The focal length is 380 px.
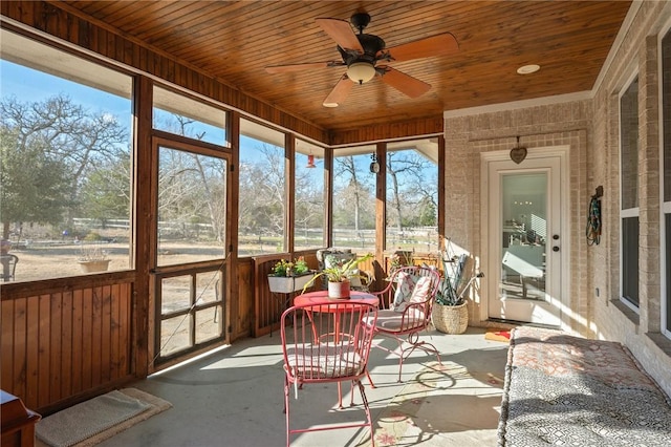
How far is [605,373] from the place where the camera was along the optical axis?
2.23 m

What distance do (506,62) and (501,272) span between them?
258cm

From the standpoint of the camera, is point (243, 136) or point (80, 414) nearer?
point (80, 414)

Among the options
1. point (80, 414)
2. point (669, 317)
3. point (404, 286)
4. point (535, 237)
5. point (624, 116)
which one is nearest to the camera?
point (669, 317)

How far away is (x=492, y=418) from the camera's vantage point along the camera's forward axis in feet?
8.48

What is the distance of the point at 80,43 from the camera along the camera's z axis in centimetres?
279

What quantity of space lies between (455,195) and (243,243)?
2798mm

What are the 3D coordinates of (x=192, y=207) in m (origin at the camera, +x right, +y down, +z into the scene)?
(-1.44, -0.16, 3.78)

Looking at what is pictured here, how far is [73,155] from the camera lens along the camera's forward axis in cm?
282

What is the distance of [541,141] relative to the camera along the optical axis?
4523 mm

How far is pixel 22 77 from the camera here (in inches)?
100

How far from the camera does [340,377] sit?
222 centimetres

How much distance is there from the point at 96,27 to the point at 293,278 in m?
2.94

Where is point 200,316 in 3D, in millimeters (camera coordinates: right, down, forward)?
(-1367, 941, 3814)

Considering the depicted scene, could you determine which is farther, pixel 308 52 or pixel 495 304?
pixel 495 304

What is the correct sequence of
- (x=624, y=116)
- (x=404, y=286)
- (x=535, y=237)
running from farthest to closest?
(x=535, y=237)
(x=404, y=286)
(x=624, y=116)

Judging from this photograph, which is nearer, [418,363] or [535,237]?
[418,363]

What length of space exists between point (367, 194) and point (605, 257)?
3.23 metres

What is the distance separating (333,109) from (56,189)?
3358 millimetres

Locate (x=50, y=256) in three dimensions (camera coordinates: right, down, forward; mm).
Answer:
(-2021, 235, 2670)

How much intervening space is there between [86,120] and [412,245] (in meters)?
4.15

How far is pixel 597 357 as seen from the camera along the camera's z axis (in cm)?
251

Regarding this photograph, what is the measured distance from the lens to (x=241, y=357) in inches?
149
